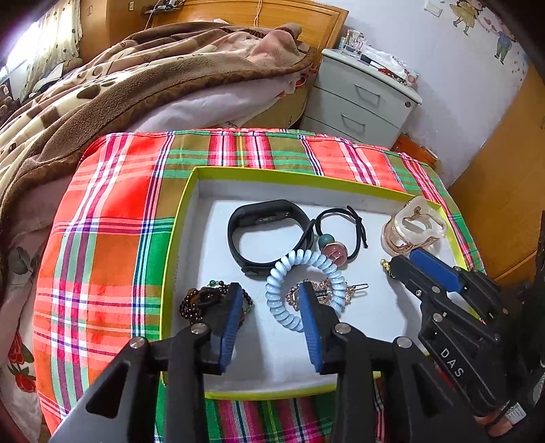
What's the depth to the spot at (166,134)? about 203 mm
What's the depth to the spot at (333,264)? about 133 mm
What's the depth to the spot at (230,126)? about 445 mm
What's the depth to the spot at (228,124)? about 439 mm
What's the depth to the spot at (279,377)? about 111 mm
